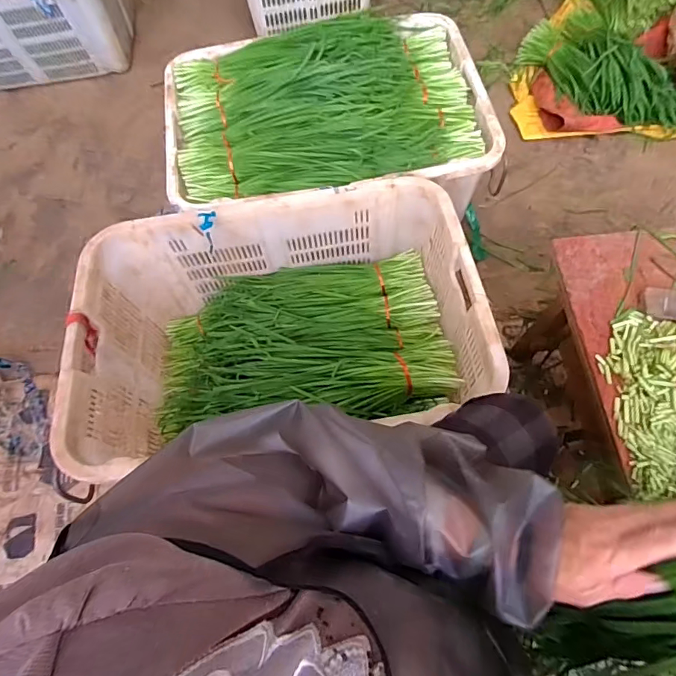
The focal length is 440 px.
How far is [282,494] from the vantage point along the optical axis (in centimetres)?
32.0

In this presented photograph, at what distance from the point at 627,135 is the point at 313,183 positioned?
1074 mm

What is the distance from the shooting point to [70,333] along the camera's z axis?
0.739 meters

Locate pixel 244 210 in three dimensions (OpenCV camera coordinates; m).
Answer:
(-0.176, -0.239, 0.832)

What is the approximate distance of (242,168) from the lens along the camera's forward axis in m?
0.920

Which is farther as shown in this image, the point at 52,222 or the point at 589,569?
the point at 52,222

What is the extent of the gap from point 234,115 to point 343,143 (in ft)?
0.904

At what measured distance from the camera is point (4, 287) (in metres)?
1.265

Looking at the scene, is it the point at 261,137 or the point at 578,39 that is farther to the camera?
the point at 578,39

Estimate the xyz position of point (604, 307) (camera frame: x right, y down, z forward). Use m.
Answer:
(0.417, -0.047, 0.693)

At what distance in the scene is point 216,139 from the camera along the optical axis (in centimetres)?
94.9

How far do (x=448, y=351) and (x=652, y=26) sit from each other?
4.920 ft

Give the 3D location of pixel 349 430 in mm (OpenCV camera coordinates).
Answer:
(10, 84, 399)

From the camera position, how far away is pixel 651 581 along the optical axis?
34.8cm

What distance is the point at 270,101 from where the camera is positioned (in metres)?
0.970

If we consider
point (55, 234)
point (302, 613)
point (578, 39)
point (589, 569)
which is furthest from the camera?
point (578, 39)

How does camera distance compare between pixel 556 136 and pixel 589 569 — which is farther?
pixel 556 136

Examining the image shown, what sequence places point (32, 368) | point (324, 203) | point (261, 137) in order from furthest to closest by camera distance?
point (32, 368) > point (261, 137) > point (324, 203)

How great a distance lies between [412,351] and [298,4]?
134.3cm

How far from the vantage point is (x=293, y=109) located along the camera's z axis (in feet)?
3.088

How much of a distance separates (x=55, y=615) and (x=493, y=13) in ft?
6.917

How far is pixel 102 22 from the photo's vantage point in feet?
4.640

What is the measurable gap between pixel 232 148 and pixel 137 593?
91.0 centimetres
